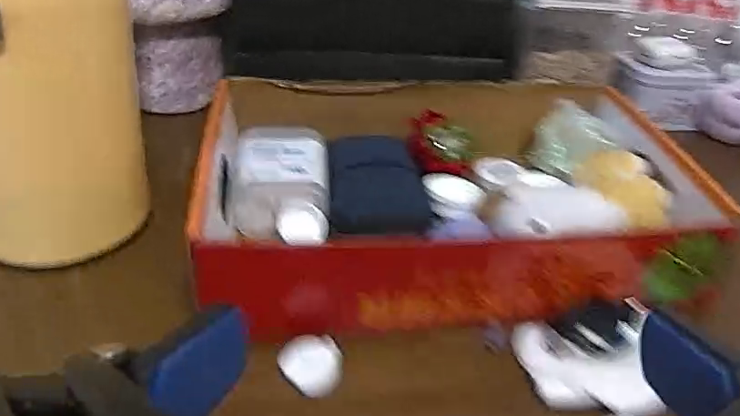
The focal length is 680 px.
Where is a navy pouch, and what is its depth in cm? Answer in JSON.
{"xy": [377, 194], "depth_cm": 45.3}
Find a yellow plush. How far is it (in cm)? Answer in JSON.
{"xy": [623, 189], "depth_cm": 44.4}
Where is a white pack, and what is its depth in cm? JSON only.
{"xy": [281, 167], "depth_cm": 44.7}
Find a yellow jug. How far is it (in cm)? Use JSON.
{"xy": [35, 62], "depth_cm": 33.0}
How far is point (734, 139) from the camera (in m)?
0.667
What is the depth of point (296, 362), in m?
0.333
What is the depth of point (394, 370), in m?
0.348
